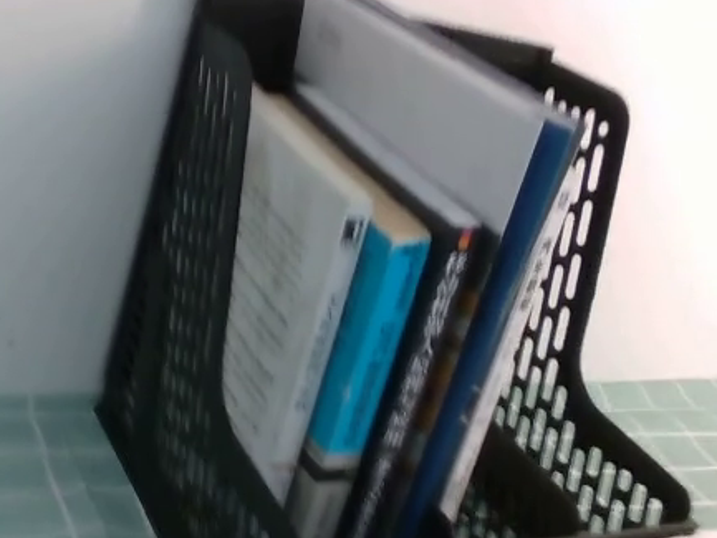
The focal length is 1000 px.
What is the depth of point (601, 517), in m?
0.59
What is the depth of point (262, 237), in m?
0.46
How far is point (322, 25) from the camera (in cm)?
51.5
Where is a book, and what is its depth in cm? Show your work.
Location: (305, 211)
Endpoints: (272, 492), (313, 139)
Size in the image = √((313 - 272)² + (492 - 139)²) = 355 px
Actual size ≈ 15.9 cm
Depth = focal length · actual size / size in the image = 1000 · 15.9 / 355 = 44.8 cm
